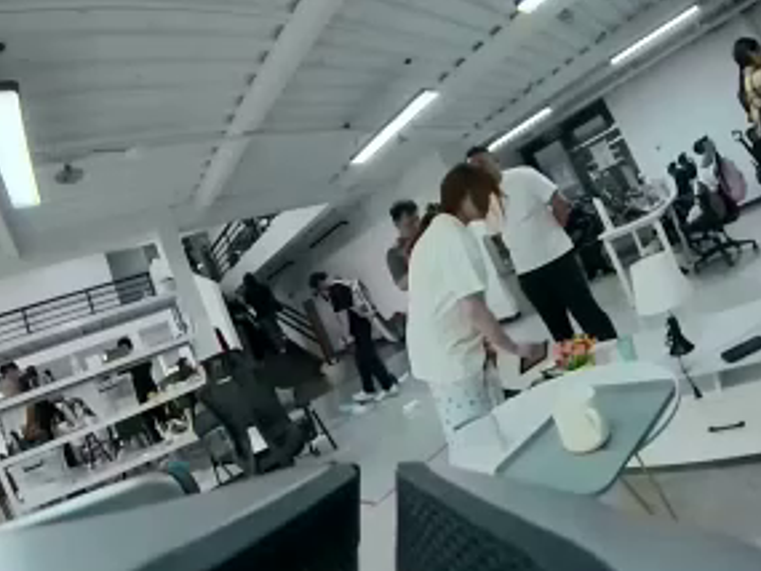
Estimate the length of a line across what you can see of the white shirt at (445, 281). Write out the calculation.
Actual size ≈ 66.3 cm
Edges: (445, 214), (445, 382)
Size in the image = 382 - 214 = 168 px
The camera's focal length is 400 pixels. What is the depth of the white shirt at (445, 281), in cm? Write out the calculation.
Distance = focal length · actual size / size in the image = 400 · 66.3 / 168 = 157.9 cm
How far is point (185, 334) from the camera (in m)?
3.57
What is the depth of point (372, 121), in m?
4.37
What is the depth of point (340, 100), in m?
3.64
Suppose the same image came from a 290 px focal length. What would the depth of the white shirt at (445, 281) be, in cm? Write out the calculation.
Distance = focal length · actual size / size in the image = 290 · 66.3 / 168 = 114.4 cm
